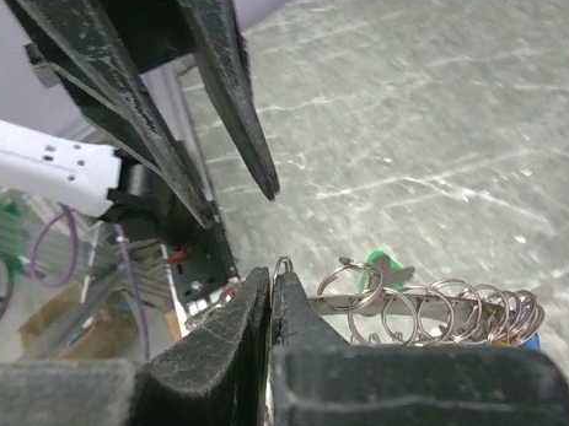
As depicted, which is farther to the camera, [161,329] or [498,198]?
[161,329]

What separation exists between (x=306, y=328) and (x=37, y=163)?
16.48 inches

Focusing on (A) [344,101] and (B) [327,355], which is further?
(A) [344,101]

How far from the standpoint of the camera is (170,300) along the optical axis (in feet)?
2.011

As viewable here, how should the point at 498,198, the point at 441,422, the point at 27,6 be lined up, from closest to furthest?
the point at 441,422
the point at 27,6
the point at 498,198

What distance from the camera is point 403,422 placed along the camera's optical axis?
0.036 metres

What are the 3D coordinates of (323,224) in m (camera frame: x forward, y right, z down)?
(0.550, 0.045, 0.013)

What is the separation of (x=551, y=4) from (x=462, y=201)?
0.820ft

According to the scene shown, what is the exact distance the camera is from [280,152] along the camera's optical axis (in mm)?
613

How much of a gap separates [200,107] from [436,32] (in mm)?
336

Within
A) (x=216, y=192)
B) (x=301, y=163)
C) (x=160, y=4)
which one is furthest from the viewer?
(x=216, y=192)

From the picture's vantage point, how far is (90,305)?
672mm

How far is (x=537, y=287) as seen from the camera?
17.05 inches

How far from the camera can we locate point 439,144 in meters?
0.525

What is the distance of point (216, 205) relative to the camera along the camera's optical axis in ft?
2.050

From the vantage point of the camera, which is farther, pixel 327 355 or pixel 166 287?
pixel 166 287

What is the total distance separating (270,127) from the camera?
2.081 ft

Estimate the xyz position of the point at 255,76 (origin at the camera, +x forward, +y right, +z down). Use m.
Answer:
(0.679, -0.041, -0.191)

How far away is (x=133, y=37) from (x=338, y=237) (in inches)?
15.41

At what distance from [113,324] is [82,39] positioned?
1.873 ft

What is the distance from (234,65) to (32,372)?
0.122 m

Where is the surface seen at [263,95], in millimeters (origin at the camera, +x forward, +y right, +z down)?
(660, -28, -160)

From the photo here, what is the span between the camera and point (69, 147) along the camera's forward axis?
1.515 feet
